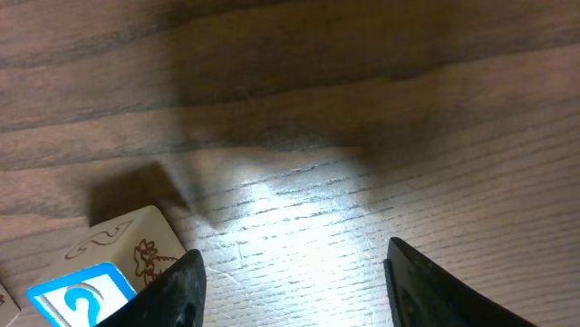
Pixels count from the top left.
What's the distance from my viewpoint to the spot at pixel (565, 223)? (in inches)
4.4 in.
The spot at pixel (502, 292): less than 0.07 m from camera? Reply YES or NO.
NO.
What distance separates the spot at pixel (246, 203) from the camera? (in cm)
10.6 cm.
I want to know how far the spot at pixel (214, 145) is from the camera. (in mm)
98 mm.
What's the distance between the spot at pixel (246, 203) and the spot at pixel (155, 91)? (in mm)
48 mm.
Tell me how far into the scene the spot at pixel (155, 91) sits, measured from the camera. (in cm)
9.1 cm.
